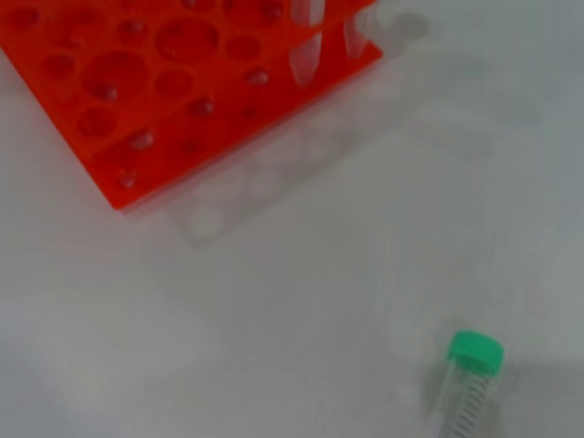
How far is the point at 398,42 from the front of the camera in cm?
33.5

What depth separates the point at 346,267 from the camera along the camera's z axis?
269mm

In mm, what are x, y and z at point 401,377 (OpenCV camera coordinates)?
(46, 70, 247)

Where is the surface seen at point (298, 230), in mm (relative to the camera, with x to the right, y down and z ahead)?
(0, 5, 277)

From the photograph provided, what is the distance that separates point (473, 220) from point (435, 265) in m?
0.033

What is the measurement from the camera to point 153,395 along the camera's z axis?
0.240 m

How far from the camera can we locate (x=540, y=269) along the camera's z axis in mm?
272

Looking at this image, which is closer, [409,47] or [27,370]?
[27,370]

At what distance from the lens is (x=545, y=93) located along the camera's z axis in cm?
32.3

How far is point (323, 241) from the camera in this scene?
275 millimetres

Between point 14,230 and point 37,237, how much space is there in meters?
0.013

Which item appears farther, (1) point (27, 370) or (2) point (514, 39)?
(2) point (514, 39)

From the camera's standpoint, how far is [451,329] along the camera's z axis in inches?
10.12

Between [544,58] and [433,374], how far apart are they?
0.676 feet

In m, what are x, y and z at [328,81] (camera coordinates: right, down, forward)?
(0.018, -0.080, 0.318)

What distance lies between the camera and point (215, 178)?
290mm

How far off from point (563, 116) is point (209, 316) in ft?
0.738

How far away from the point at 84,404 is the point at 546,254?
0.739ft

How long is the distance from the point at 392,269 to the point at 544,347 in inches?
2.98

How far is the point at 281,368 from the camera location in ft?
0.807
